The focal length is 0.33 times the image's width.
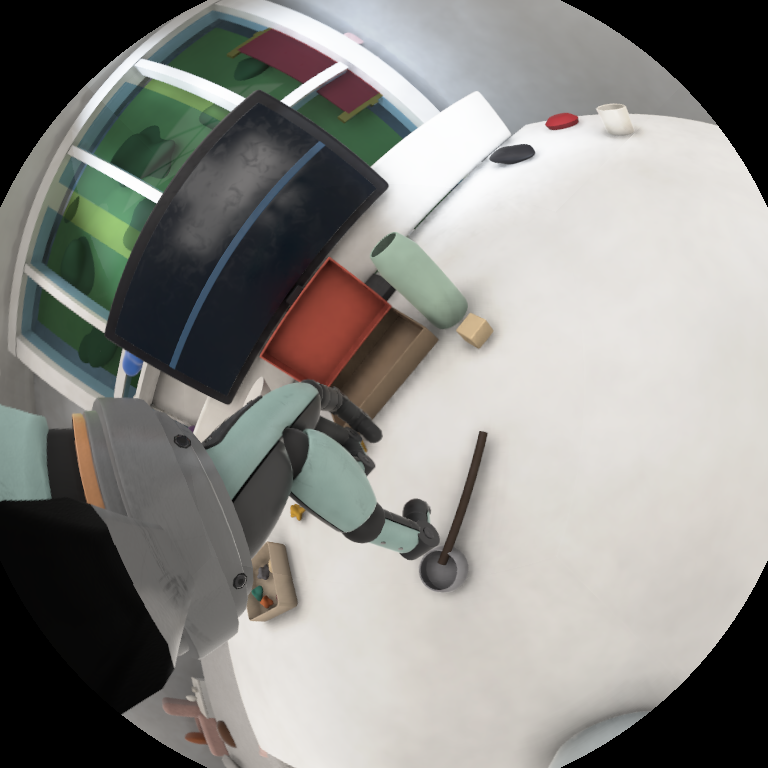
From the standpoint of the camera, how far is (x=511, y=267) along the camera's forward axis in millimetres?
276

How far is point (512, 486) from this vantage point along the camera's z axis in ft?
0.58

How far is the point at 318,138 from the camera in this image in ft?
1.03

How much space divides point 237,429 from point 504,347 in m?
0.25

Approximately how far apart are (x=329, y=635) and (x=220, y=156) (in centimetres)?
77.0

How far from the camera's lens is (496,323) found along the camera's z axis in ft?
0.86

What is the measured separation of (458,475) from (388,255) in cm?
22.7

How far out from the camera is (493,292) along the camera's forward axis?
0.28 m

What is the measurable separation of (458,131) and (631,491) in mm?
783

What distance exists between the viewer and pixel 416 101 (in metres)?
0.71

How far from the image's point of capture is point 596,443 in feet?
0.46

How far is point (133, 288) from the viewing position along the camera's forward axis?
0.993 feet

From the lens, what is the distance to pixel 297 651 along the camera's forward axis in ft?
0.71

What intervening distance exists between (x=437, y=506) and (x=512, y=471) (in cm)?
7.8

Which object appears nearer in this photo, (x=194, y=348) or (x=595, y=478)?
(x=595, y=478)

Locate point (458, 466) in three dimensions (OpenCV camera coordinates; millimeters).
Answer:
(70, 77, 223)

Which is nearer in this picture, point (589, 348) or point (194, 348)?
point (589, 348)

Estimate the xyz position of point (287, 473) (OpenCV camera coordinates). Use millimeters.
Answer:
(-27, 25, 65)

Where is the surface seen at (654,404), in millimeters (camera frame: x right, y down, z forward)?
(202, 15, 112)

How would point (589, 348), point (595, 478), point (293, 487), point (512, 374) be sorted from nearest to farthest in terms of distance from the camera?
point (293, 487) < point (595, 478) < point (589, 348) < point (512, 374)

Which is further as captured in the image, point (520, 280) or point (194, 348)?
point (194, 348)

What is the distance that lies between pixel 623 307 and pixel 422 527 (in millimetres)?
249

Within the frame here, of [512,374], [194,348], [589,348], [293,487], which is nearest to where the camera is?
[293,487]
